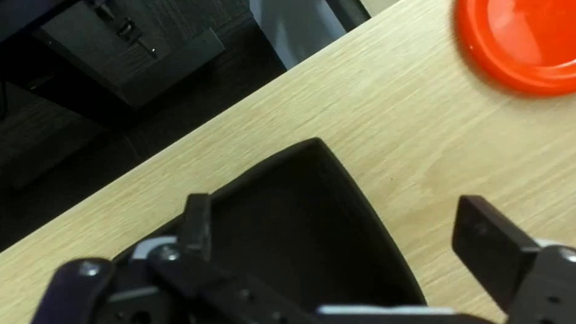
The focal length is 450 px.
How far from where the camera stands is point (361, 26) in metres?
0.37

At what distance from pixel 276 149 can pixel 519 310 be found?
276 millimetres

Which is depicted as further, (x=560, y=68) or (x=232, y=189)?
(x=560, y=68)

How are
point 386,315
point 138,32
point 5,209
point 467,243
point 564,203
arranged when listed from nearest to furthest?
point 386,315 < point 467,243 < point 564,203 < point 138,32 < point 5,209

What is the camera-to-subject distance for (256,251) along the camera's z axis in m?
0.35

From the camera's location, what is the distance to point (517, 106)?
37.4 centimetres

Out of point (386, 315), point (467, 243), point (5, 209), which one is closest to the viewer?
point (386, 315)

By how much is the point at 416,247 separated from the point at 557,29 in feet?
0.68

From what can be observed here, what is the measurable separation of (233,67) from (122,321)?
109.7cm

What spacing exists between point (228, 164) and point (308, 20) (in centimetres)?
46.2

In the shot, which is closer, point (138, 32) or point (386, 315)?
point (386, 315)

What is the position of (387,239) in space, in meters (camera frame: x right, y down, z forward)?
(0.062, 0.049, 0.291)

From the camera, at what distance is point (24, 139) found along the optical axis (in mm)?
1102

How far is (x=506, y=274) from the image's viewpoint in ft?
0.45

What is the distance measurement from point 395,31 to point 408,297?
8.07 inches

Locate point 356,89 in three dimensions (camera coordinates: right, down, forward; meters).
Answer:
(0.054, -0.058, 0.366)

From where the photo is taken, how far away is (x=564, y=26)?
14.83 inches

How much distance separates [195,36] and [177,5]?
9.9 cm

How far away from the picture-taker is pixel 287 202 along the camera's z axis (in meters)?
0.35

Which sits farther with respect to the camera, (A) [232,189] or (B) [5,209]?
(B) [5,209]

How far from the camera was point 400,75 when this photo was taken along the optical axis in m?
0.37

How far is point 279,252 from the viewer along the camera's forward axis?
355 millimetres

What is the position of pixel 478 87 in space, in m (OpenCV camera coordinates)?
(0.150, -0.059, 0.371)
